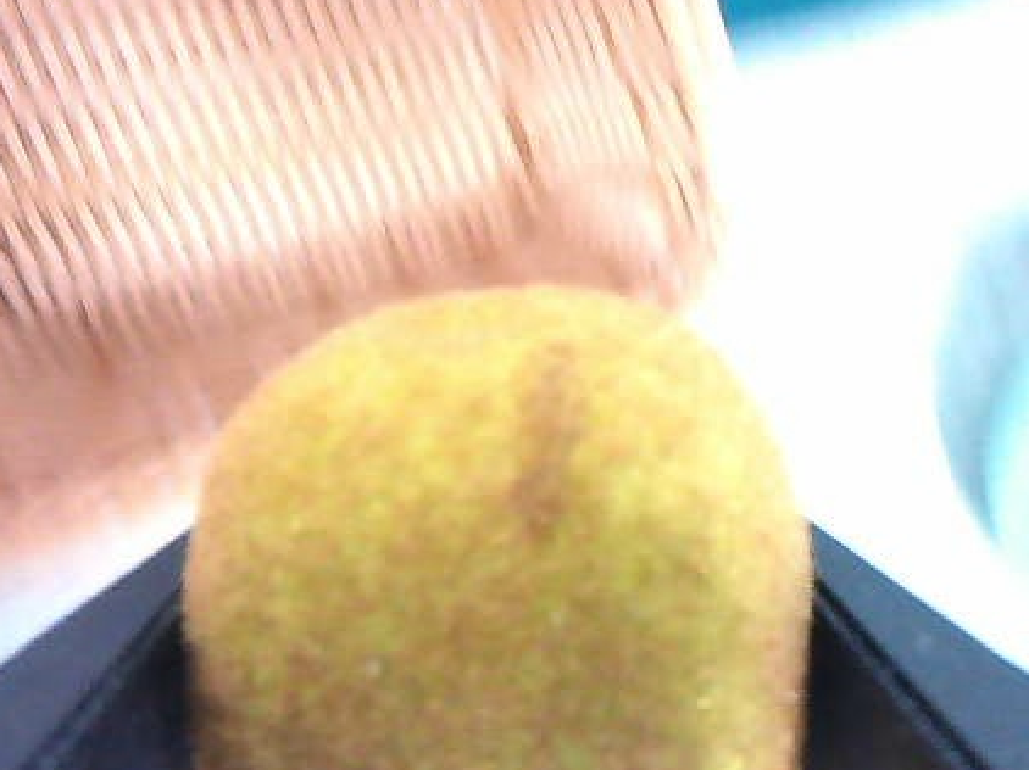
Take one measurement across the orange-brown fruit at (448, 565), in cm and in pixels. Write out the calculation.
Physical span: about 5.1 cm
Edges: (186, 565), (810, 565)
Span in pixels = 810 - 186 = 624 px
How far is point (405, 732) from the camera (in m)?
0.079
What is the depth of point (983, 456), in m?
0.331
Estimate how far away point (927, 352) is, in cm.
32.2
